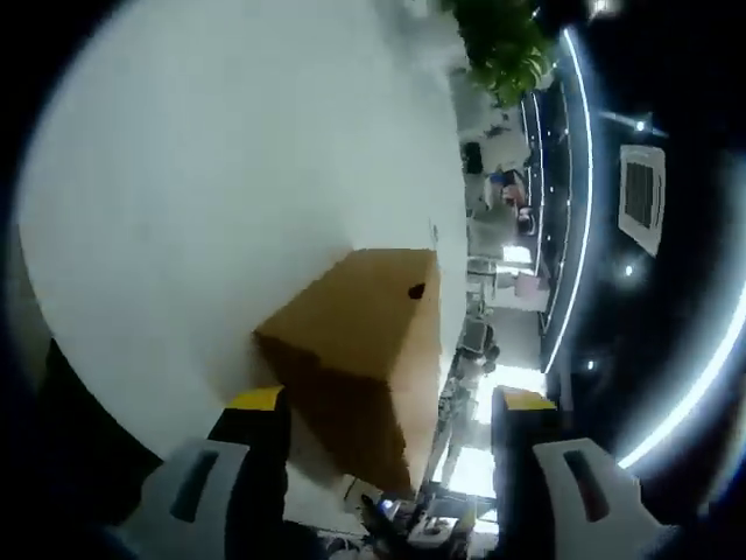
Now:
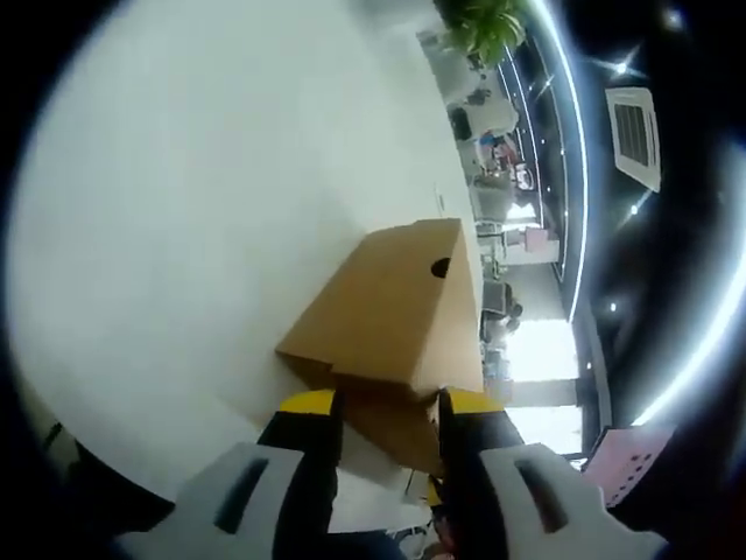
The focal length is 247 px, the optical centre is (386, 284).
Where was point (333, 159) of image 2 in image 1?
[338, 175]
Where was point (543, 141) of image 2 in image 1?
[552, 189]
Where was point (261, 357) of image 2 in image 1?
[237, 336]
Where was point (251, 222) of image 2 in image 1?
[253, 218]
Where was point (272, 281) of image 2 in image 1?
[260, 273]
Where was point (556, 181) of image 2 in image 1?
[557, 231]
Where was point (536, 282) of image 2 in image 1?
[519, 329]
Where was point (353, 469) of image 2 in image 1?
[300, 468]
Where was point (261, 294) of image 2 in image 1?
[248, 282]
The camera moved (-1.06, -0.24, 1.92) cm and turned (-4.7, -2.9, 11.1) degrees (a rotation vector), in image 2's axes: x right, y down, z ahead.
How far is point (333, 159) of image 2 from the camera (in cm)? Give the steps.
Match in image 1: (338, 175)
Lens distortion: too large to triangulate
Depth by eye ≈ 19.6 cm
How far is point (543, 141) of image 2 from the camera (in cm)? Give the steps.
Match in image 1: (552, 189)
Lens distortion: too large to triangulate
Depth by eye ≈ 407.6 cm
